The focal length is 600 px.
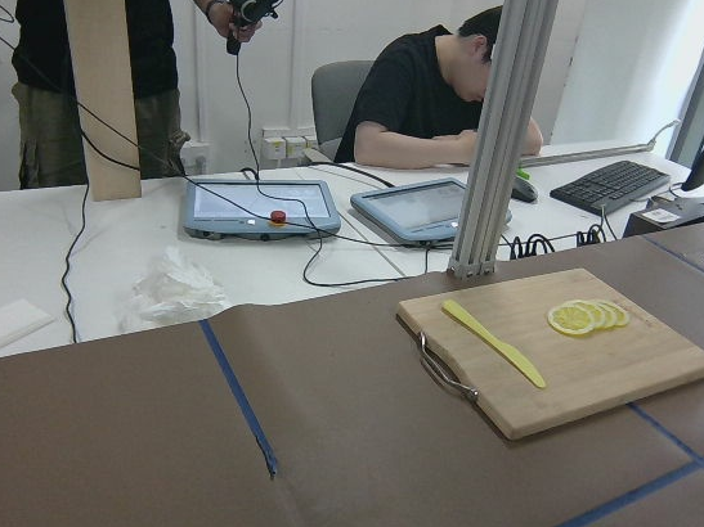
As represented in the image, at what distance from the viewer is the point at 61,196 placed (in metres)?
1.215

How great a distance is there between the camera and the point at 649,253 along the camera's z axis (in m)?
1.021

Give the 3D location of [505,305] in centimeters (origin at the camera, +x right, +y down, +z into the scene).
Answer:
(20.4, 5.6, 79.5)

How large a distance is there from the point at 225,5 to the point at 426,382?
105.4 cm

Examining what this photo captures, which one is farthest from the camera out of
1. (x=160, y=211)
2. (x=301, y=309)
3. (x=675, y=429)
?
(x=160, y=211)

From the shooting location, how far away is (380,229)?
1217 millimetres

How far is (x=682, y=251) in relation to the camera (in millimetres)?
1041

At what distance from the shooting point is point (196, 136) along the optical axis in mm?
2599

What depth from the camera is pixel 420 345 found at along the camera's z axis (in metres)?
0.714

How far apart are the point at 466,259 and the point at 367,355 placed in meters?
0.240

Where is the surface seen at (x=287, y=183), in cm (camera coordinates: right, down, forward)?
(-14.1, -17.6, 131.1)

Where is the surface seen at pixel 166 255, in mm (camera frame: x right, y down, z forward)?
(-310, -14, 1005)

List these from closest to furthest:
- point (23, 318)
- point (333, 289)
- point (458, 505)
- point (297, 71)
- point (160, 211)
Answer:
point (458, 505), point (23, 318), point (333, 289), point (160, 211), point (297, 71)

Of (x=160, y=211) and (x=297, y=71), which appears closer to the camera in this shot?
(x=160, y=211)

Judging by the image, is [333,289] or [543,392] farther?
[333,289]

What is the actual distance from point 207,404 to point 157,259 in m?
0.459

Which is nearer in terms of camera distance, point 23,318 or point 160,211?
point 23,318

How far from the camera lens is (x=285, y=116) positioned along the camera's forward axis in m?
2.752

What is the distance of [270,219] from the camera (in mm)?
1125

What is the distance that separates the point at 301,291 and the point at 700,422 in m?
0.594

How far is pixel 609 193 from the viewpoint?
149.1 cm

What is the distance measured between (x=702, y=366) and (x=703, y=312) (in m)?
0.177

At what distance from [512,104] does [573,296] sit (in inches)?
11.04
